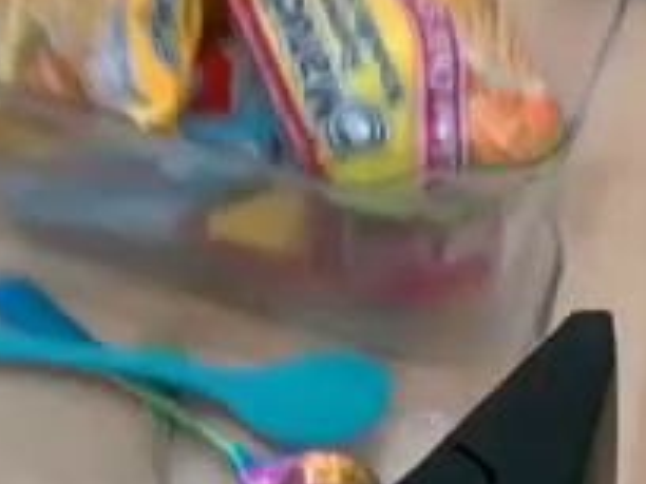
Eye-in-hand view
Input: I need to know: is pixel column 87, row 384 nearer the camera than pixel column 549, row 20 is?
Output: yes
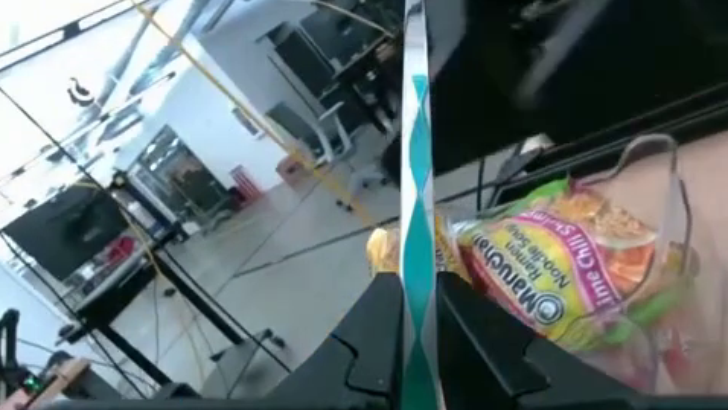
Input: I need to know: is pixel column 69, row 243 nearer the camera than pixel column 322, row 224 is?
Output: yes
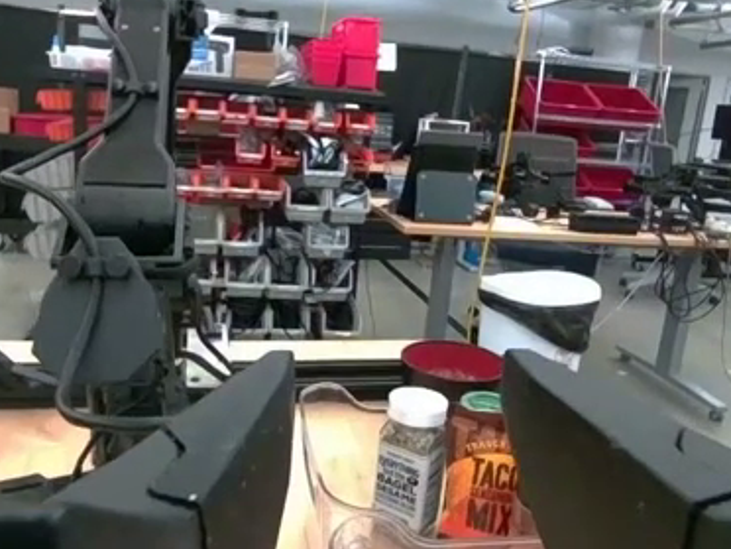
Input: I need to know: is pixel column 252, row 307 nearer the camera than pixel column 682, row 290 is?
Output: yes
